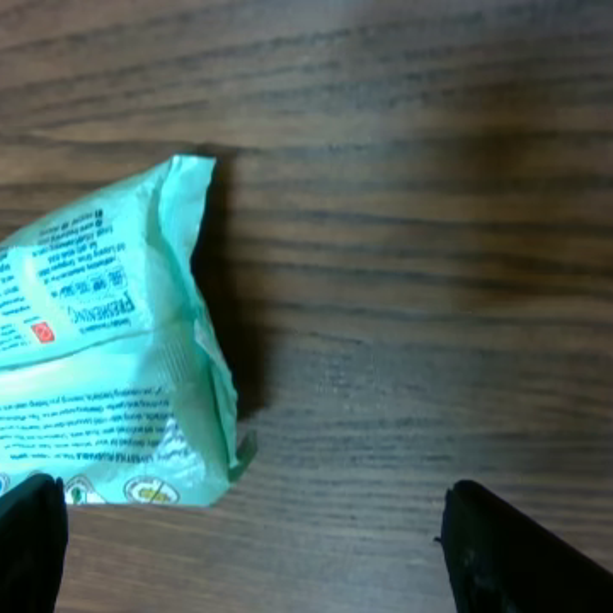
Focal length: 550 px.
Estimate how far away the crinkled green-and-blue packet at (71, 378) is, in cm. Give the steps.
True span ~ 6.5 cm
Edge pixels: (14, 234), (121, 501)
Apparent span = sqrt((121 - 14)**2 + (501 - 234)**2) = 288 px
Depth = focal length * true span / apparent span = 550 * 6.5 / 288 = 12.4 cm
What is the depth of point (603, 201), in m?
0.106
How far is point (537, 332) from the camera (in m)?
0.119
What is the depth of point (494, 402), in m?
0.128
